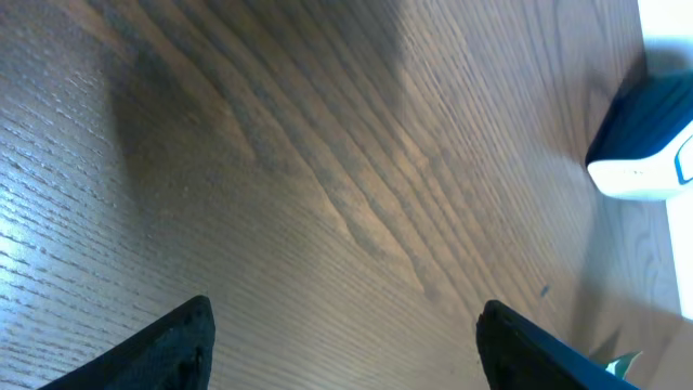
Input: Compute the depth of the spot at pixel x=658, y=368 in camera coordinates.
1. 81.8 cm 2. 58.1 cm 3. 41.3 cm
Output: 1
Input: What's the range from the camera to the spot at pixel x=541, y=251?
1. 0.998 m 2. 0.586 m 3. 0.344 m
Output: 3
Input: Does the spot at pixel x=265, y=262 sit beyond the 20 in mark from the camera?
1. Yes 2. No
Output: 2
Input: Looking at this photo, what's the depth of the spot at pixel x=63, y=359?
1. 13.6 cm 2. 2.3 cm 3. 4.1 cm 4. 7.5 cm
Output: 1
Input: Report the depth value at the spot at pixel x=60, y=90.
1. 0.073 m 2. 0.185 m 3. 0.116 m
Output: 3
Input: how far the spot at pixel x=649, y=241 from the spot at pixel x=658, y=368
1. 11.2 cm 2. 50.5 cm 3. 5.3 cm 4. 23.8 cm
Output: 2
